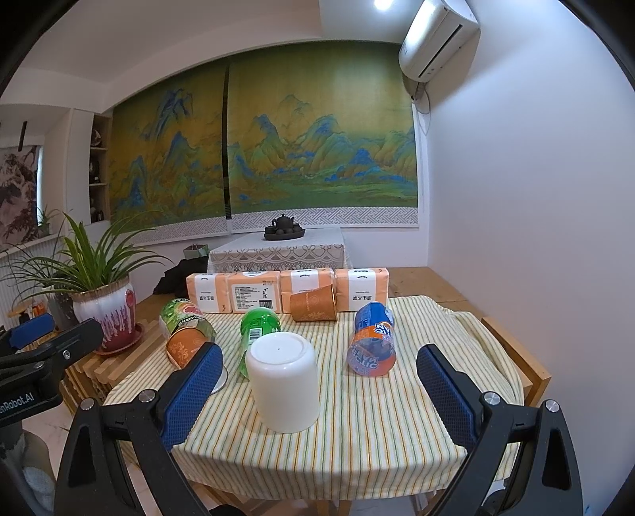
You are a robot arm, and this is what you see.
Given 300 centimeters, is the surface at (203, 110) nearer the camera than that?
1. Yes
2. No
1
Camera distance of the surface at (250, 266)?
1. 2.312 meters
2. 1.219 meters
2
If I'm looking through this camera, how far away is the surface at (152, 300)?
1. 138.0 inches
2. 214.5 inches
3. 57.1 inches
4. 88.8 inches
3
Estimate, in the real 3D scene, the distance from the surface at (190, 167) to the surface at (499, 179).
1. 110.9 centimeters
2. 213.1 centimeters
2
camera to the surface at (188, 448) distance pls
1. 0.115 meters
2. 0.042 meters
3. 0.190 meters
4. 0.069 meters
3
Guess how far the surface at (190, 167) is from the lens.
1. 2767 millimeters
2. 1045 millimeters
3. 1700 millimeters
3
